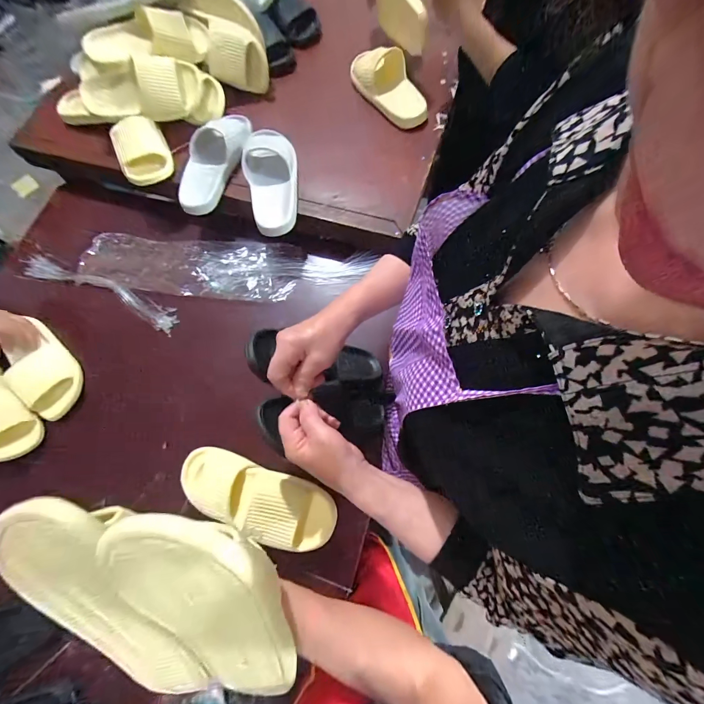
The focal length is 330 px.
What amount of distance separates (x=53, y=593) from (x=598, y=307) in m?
0.451

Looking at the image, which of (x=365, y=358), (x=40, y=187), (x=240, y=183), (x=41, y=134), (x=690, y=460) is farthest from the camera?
(x=40, y=187)

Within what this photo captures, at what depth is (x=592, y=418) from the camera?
0.158m

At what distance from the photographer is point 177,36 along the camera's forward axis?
652mm

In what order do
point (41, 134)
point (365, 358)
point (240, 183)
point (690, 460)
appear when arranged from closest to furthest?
point (690, 460), point (365, 358), point (240, 183), point (41, 134)

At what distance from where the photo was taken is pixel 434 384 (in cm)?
29.0

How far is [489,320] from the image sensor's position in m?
0.245

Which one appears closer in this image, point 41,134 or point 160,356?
point 160,356

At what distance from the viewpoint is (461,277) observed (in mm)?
326

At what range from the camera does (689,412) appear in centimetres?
12.9

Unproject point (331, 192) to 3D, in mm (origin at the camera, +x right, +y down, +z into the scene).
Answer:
(-42, -333, 682)

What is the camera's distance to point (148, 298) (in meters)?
0.706

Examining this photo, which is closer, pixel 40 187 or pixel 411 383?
pixel 411 383

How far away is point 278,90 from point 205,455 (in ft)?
2.792

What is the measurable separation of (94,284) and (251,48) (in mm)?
635

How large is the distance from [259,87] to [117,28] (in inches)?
12.28

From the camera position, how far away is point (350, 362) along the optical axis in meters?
0.586

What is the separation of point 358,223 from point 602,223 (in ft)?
1.777

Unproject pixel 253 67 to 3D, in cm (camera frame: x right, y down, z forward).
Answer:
(-24.0, -69.0, 79.4)

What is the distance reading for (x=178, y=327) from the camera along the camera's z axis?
2.287 ft

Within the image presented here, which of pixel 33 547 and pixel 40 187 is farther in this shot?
pixel 40 187

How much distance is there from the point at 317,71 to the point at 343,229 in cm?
52.1

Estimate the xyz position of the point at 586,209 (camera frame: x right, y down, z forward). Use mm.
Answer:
(136, -82, 190)
